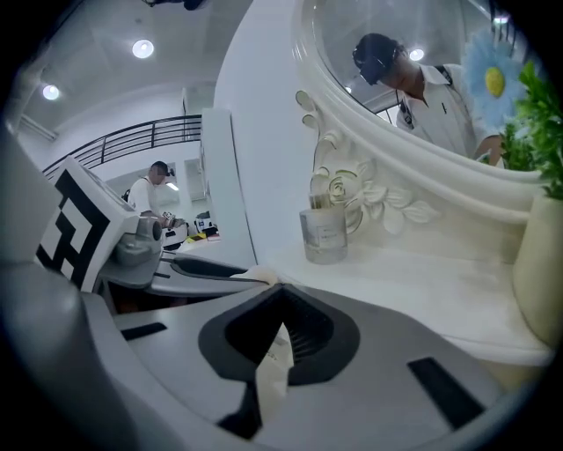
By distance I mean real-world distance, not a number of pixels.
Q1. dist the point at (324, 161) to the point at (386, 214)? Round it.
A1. It's about 0.15m.

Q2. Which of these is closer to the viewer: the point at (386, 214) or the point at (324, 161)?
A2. Closer: the point at (386, 214)

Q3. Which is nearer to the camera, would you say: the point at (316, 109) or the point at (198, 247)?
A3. The point at (316, 109) is closer to the camera.

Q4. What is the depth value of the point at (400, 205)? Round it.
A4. About 0.14m.

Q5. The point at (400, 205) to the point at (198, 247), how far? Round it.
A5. Roughly 1.17m in a straight line.

